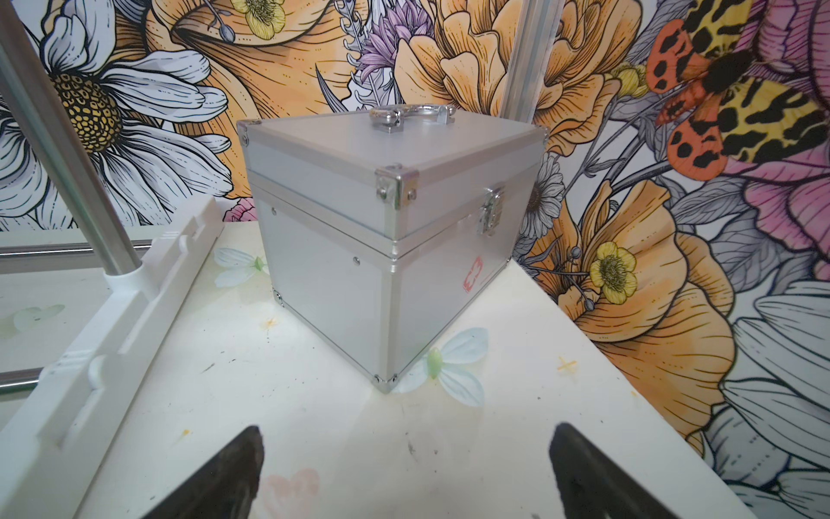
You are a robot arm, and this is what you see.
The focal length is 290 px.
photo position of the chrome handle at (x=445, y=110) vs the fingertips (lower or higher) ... higher
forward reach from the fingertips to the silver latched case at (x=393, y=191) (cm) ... 8.6
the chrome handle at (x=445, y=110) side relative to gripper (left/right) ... right
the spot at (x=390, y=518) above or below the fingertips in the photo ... below
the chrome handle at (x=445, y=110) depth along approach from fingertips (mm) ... 244
